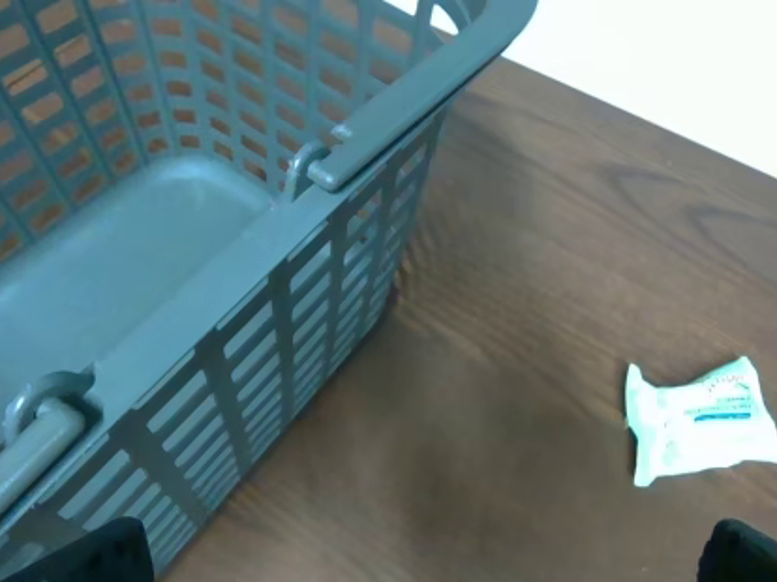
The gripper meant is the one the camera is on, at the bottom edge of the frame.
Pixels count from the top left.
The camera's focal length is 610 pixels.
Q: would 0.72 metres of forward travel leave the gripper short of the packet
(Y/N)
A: N.
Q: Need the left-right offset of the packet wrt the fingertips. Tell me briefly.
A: Looks like 0.201 metres to the right.
